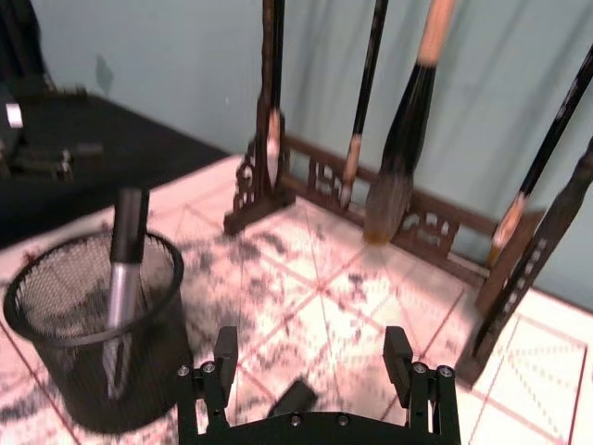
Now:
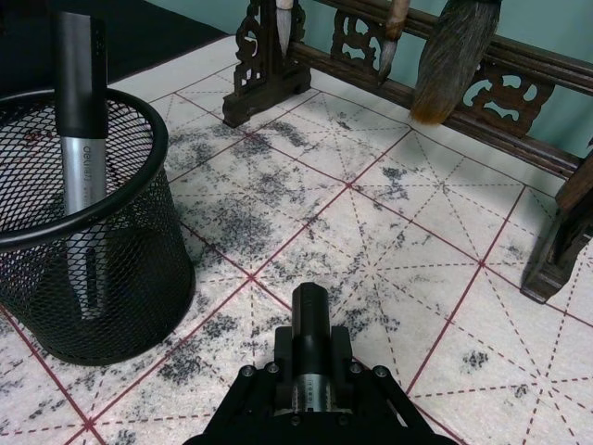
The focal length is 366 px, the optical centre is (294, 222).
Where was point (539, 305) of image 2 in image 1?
[467, 391]
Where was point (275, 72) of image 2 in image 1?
[266, 195]
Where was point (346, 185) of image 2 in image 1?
[317, 288]
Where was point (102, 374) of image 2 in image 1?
[117, 442]
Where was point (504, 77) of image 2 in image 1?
[427, 213]
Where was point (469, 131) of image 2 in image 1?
[408, 250]
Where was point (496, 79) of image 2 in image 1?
[421, 215]
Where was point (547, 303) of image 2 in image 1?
[473, 389]
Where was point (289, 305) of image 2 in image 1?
[267, 390]
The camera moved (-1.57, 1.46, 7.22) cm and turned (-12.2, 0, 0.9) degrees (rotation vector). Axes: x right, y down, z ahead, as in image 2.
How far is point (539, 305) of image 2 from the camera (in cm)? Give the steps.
In image 1: (467, 391)
Lens distortion: small
Without the rotation = (467, 391) rotated by (12.2, 0, -0.9) degrees = (457, 301)
Parallax in x = 457 - 539 = -82 px
Pixels from centre = 457 - 294 = 163 px
Depth = (focal length * move right - pixels from centre * move ahead) / parallax = (366 * (-1.57) - 163 * 7.22) / (-82) = (-574.62 - 1176.86) / (-82) = -1751.48 / (-82) = 21.4 cm
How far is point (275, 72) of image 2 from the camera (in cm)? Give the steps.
In image 1: (266, 195)
Lens distortion: small
Without the rotation = (266, 195) rotated by (12.2, 0, -0.9) degrees = (264, 115)
Parallax in y = 115 - 72 = 43 px
Pixels from centre = 115 - 222 = -107 px
Depth = (focal length * move down - pixels from centre * move ahead) / parallax = (366 * 1.46 - (-107) * 7.22) / 43 = (534.36 - (-772.54)) / 43 = 1306.9 / 43 = 30.4 cm
